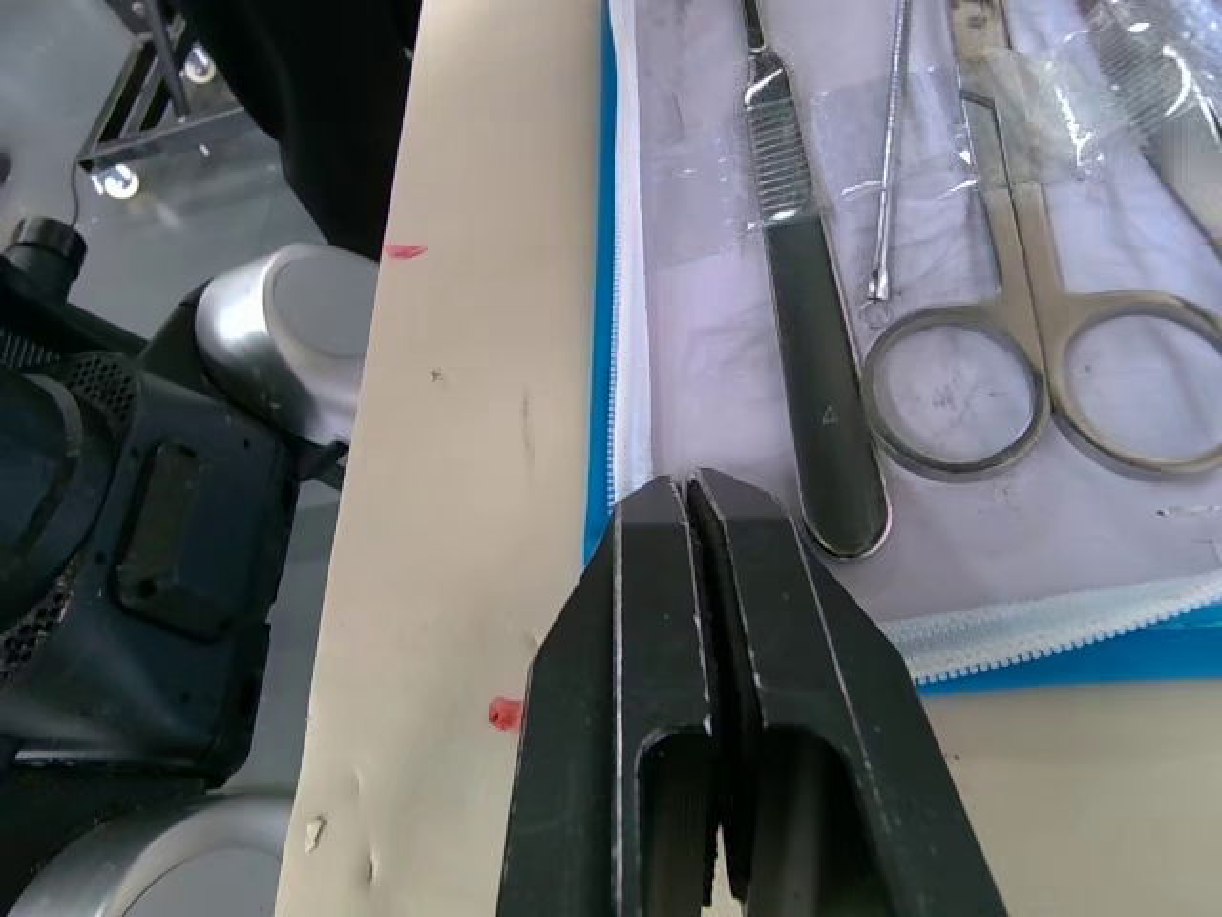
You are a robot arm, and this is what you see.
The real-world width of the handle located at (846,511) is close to 1.0 centimetres.
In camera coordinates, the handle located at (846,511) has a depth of 10.0 centimetres.
